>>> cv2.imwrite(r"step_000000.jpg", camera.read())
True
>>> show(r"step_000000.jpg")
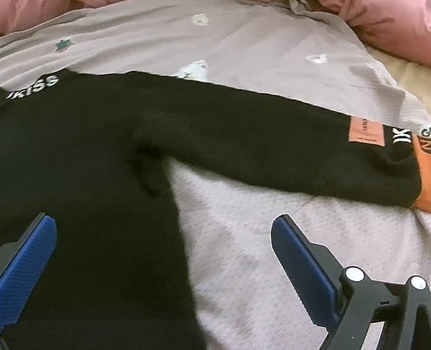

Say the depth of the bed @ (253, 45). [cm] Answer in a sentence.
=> It's roughly 38.4 cm from the lens.
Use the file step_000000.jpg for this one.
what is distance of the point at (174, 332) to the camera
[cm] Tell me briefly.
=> Estimated at 13.4 cm.
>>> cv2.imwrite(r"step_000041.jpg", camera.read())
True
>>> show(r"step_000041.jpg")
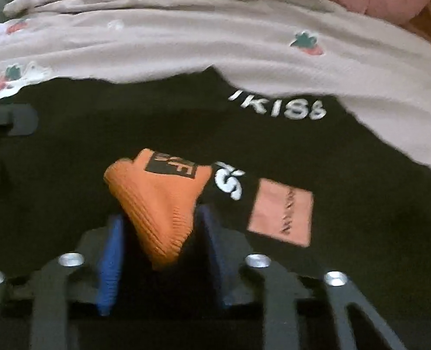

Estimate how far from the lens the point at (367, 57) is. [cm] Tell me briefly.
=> About 31.4 cm.
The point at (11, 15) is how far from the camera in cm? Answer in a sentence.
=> It's roughly 41.0 cm from the lens.
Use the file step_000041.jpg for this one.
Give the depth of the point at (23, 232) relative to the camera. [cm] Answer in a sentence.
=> It's 14.4 cm away.
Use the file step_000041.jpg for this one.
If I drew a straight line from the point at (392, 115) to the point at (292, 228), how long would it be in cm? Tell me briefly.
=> Approximately 19.3 cm.
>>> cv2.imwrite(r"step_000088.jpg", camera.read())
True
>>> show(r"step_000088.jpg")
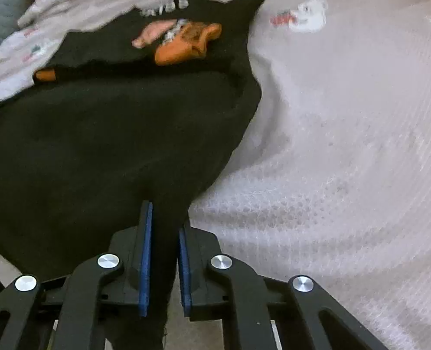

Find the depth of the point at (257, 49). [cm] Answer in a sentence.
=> Its depth is about 27.8 cm.
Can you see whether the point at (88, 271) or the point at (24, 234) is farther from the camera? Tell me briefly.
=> The point at (24, 234).
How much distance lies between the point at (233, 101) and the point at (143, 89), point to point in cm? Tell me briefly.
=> About 9.5 cm apart.
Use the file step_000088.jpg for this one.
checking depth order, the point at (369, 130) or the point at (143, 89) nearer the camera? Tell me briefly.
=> Closer: the point at (369, 130)
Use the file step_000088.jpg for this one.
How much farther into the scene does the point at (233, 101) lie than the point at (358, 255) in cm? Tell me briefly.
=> Approximately 9.0 cm.
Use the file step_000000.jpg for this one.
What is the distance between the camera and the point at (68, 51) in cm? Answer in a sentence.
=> The depth is 39.6 cm.
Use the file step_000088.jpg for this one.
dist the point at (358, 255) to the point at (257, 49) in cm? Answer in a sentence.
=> It's about 23.9 cm.
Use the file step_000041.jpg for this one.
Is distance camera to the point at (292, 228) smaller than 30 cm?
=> yes
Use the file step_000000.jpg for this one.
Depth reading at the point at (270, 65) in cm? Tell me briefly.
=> Roughly 34.9 cm.
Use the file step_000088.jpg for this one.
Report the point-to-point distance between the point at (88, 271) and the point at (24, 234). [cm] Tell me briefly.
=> About 17.1 cm, straight-line.
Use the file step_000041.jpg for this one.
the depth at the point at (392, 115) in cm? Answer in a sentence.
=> The camera is 24.2 cm from the point at (392, 115).
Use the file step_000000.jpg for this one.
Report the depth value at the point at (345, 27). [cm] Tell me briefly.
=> Depth: 42.1 cm.
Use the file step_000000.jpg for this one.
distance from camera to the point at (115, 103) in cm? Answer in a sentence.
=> Its depth is about 29.3 cm.
